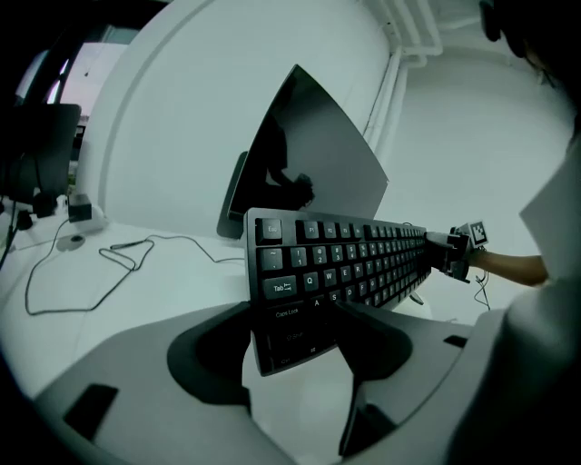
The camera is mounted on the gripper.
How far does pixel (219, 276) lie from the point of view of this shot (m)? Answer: Pixel (219, 276) sits 0.25 meters from the camera.
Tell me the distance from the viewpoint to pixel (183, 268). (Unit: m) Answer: Pixel (183, 268) has a depth from the camera of 0.22 meters.
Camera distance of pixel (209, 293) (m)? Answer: Measured from the camera, pixel (209, 293) is 0.20 meters away.
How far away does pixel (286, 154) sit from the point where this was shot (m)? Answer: The z-distance from the camera to pixel (286, 154) is 0.27 meters.
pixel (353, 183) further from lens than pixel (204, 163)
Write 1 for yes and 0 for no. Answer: 1
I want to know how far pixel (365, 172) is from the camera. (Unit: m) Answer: The camera's distance to pixel (365, 172) comes out to 0.45 meters.
